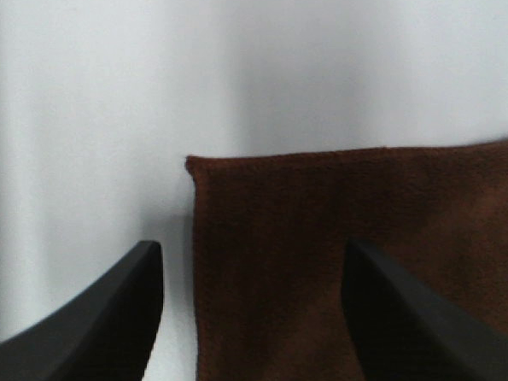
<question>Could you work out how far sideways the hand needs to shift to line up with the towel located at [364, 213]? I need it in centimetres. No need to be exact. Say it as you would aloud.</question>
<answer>Right: four centimetres.</answer>
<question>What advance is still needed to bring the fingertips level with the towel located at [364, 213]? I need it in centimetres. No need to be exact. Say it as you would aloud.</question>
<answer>Four centimetres.</answer>
